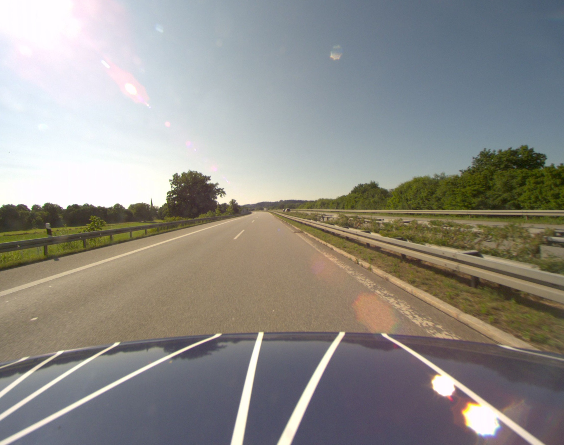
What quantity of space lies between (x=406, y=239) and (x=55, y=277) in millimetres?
9441

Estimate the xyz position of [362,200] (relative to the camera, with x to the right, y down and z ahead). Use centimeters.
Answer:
(1508, -436, 4738)

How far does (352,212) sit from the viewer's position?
147ft

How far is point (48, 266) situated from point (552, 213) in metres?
24.0

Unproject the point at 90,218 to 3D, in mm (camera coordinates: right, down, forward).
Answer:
(-18497, -393, 21479)

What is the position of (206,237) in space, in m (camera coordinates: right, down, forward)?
(-4.86, 0.95, 14.83)

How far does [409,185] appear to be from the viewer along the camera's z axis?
3312cm

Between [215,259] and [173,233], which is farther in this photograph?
[173,233]

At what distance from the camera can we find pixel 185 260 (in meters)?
8.09

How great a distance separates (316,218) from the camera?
61.0 ft

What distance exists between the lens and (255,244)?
11.5m

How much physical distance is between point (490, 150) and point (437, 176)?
12795 millimetres

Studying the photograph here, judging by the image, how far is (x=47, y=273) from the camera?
637cm

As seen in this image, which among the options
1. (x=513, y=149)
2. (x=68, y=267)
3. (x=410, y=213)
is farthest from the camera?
(x=513, y=149)

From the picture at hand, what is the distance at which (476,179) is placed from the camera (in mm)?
22933

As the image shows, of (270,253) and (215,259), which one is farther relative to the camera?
(270,253)

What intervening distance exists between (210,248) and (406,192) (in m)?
30.7

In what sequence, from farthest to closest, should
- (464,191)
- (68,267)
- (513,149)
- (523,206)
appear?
(513,149)
(464,191)
(523,206)
(68,267)

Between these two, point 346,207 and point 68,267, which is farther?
point 346,207

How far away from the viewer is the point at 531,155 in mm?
32526

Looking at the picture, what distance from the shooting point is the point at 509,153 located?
33.5 meters

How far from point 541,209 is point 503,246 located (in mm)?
18718

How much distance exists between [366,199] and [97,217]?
41341 mm
